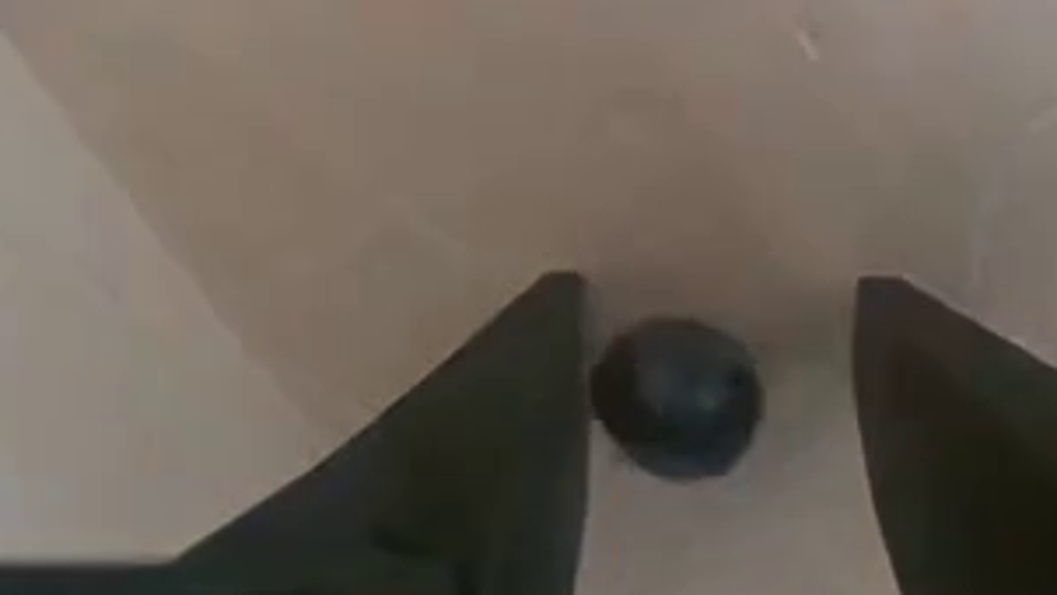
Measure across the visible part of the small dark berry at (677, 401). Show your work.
Real span ≈ 1.6 cm
Endpoints: (677, 320), (677, 481)
Span in the image = 481 − 320 = 161 px
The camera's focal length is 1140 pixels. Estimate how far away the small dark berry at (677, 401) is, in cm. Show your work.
Distance from the camera = focal length × real span / span in the image = 1140 × 1.6 / 161 = 11.3 cm
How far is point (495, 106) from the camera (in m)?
0.107
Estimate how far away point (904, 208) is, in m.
0.109
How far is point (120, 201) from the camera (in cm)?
10.8
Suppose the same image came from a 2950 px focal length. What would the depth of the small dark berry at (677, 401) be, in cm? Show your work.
Distance from the camera = focal length × real span / span in the image = 2950 × 1.6 / 161 = 29.3 cm
